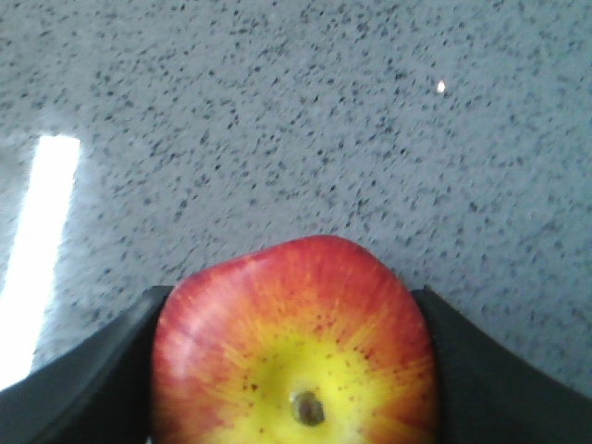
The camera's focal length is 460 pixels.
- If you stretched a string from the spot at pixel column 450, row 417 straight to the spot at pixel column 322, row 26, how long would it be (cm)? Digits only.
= 14.6
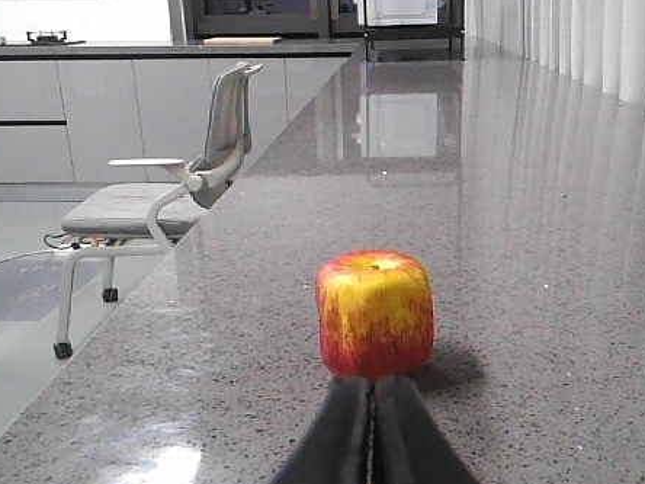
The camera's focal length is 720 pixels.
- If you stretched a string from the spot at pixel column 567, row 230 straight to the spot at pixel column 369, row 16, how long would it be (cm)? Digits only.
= 220.5
